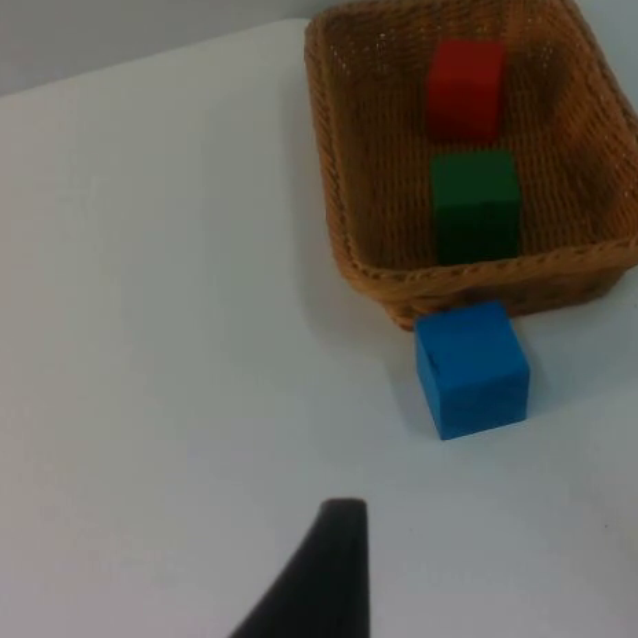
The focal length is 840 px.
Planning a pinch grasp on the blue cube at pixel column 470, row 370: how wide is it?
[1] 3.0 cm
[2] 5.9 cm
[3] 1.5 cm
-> [2]
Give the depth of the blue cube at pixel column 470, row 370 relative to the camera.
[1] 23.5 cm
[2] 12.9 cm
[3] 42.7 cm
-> [3]
